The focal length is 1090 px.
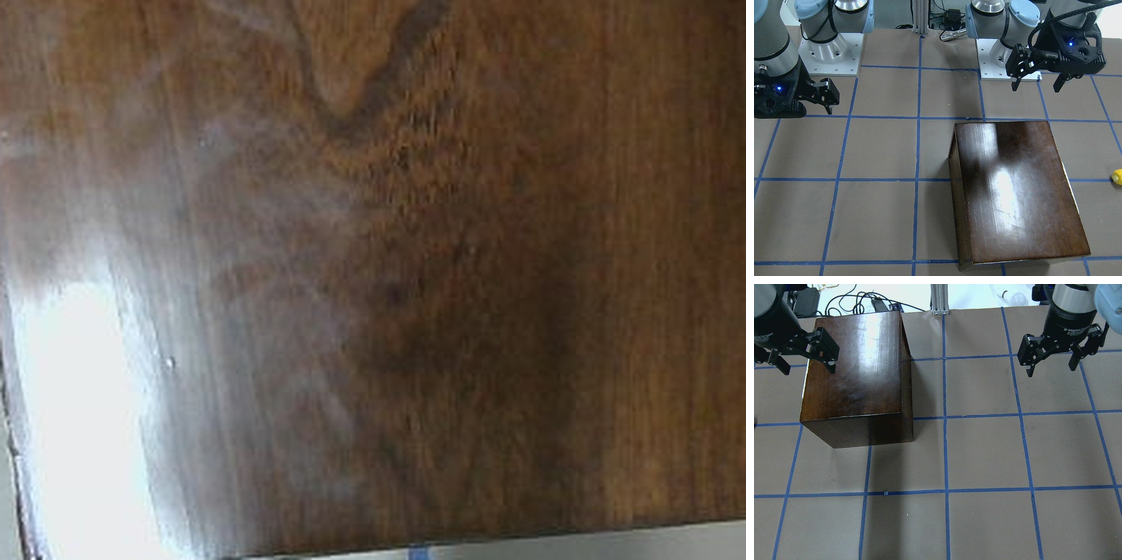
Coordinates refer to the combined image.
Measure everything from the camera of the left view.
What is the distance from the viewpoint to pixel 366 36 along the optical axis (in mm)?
290

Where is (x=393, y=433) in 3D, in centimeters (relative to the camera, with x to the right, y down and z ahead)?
(0.5, 4.2, 29.8)

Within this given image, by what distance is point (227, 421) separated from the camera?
29.7 centimetres

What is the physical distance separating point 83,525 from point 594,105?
0.587 feet

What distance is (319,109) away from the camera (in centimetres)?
29.1

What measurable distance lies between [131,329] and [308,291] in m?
0.05

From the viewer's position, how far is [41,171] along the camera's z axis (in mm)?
291

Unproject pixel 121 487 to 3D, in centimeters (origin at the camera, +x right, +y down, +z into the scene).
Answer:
(-6.9, 5.7, 29.8)

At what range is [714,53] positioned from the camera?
0.29m

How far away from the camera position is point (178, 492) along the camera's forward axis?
11.74 inches

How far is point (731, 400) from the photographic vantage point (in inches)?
11.76

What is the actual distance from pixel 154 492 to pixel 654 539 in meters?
0.30

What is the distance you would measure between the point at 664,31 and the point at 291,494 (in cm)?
15.9

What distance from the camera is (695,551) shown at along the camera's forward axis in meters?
0.52

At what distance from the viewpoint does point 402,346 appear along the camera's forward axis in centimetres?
29.6

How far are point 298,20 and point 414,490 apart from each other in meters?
0.13

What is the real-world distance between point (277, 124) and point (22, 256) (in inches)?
3.03

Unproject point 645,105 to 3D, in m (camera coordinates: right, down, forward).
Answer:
(0.072, -0.046, 0.293)
